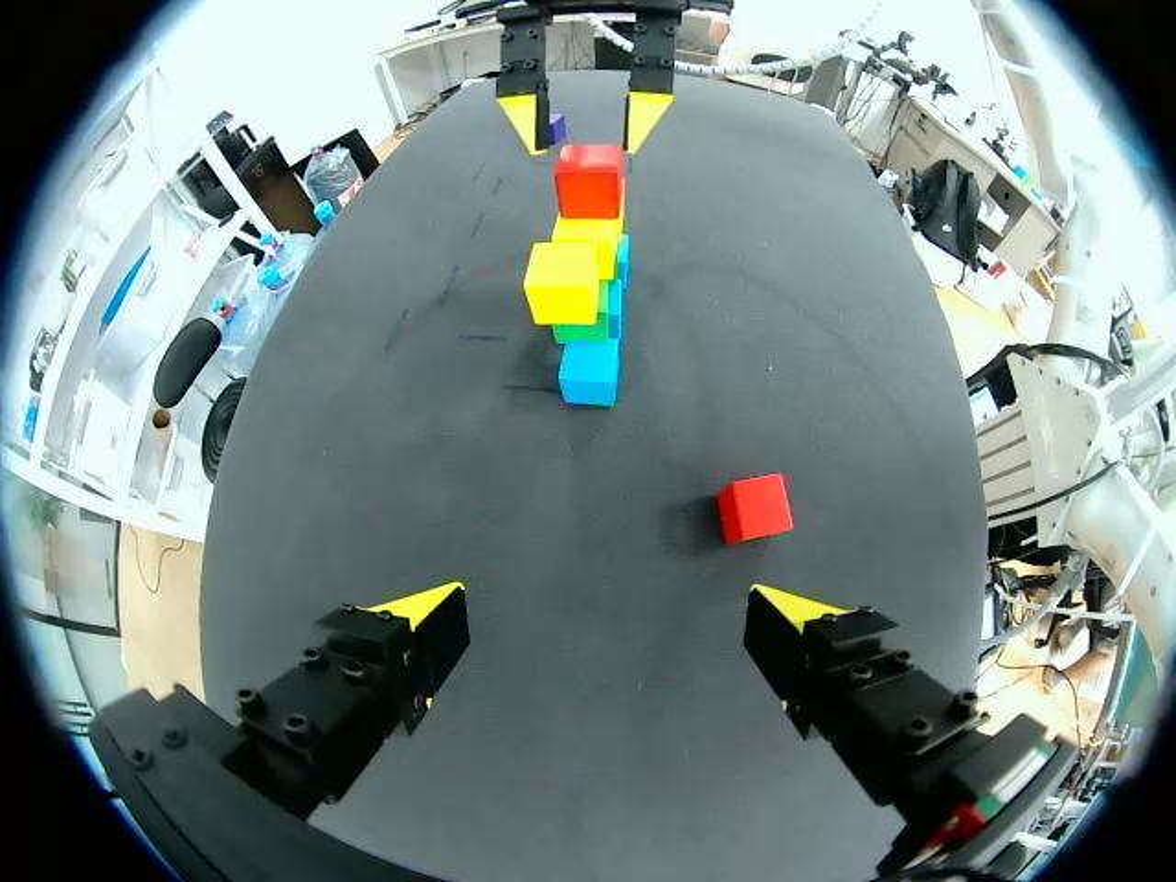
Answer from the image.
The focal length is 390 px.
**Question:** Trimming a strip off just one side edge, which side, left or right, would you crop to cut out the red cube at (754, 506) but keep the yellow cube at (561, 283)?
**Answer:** right

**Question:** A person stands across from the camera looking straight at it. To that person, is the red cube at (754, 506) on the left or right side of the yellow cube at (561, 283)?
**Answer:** left

